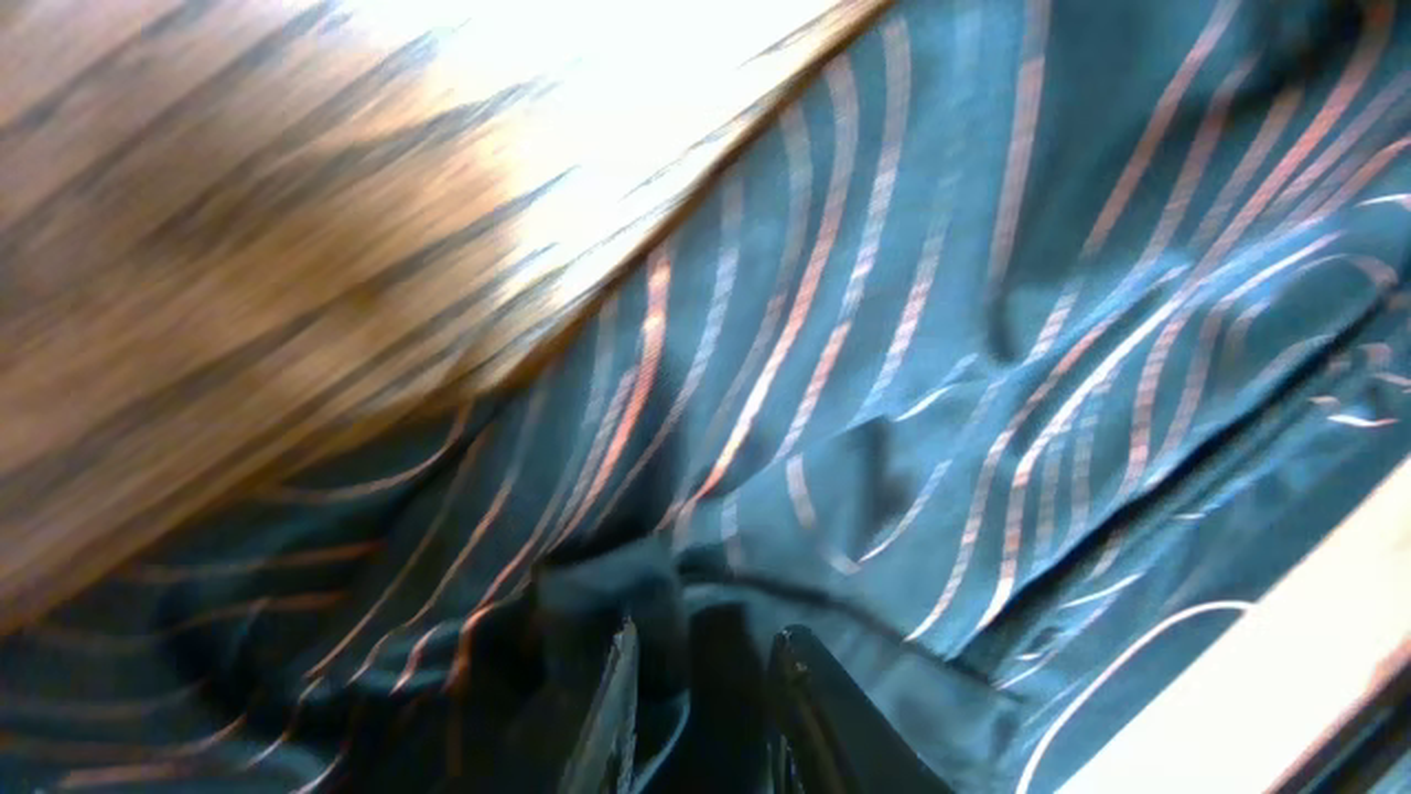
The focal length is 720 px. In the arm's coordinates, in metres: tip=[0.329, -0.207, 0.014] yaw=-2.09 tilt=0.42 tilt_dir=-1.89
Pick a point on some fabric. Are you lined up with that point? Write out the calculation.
Fabric: at (977, 395)
Where the gripper would land: (657, 581)
Error right in the image: about 0.058 m
Error up in the image: about 0.022 m
Image right, in the arm's axes = (cos(yaw), sin(yaw)) = (cos(-2.09), sin(-2.09)) = (-0.496, -0.868)
Image up, in the arm's axes = (-sin(yaw), cos(yaw)) = (0.868, -0.496)
Move = error right * image right + error up * image up = 0.058 * (-0.496, -0.868) + 0.022 * (0.868, -0.496) = (-0.010, -0.061) m
Target = tip + move = (0.329, -0.207) + (-0.010, -0.061) = (0.319, -0.268) m
Length of the move = sqrt((-0.010)^2 + (-0.061)^2) = 0.062 m
Lined up (within 0.02 m)? 0.062 >= 0.02, so no
